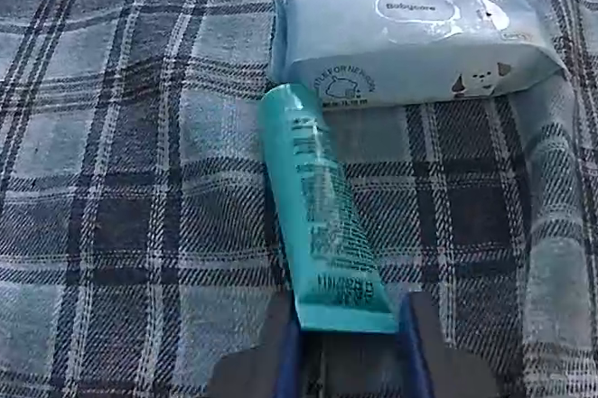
From the image, the width of the teal tube at <339, 290> is estimated at 18 millimetres.
In this photo, of the pale blue wipes pack at <384, 37> and the teal tube at <339, 290>, the one closer to the camera is the teal tube.
